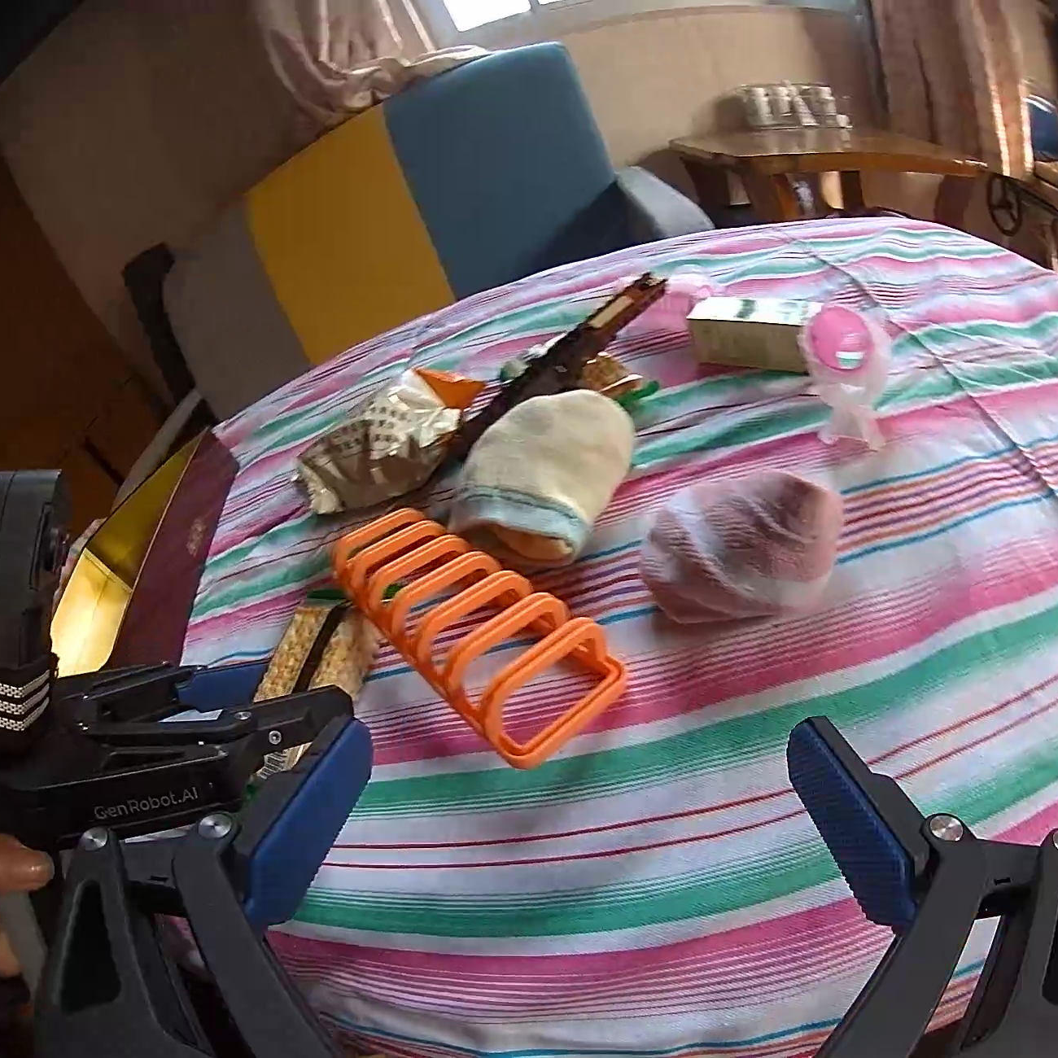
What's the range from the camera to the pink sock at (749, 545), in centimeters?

13.1

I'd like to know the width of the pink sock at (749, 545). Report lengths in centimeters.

4.0

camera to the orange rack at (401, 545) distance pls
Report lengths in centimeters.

19.5

